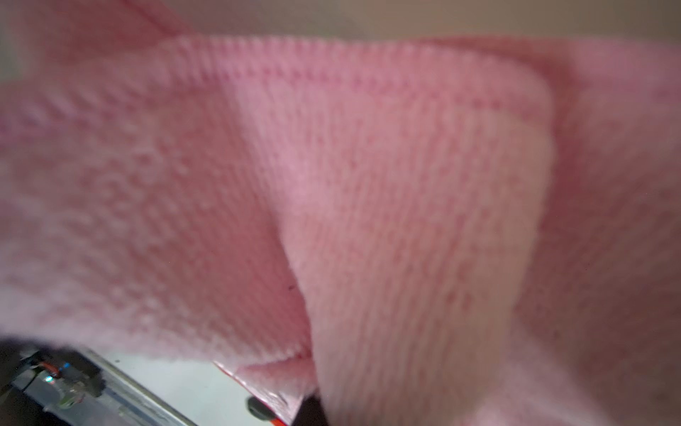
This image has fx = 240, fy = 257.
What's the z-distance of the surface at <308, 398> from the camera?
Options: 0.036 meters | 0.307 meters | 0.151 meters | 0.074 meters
0.074 meters
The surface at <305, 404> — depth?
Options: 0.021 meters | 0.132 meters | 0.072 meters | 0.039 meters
0.072 meters
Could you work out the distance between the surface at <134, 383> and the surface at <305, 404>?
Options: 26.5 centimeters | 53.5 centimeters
26.5 centimeters
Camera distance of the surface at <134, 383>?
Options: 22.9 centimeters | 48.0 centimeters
22.9 centimeters
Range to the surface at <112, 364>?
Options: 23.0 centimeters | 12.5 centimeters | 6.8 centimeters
23.0 centimeters
